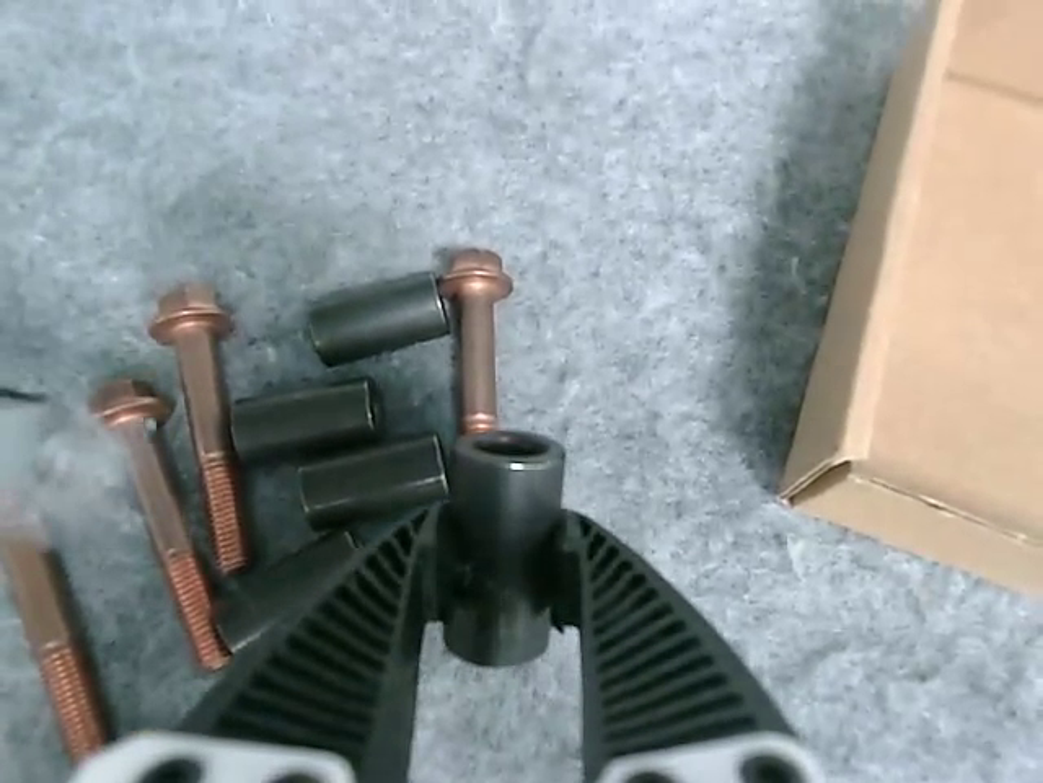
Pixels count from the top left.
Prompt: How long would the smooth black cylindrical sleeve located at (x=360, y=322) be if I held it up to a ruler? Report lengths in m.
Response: About 0.034 meters.

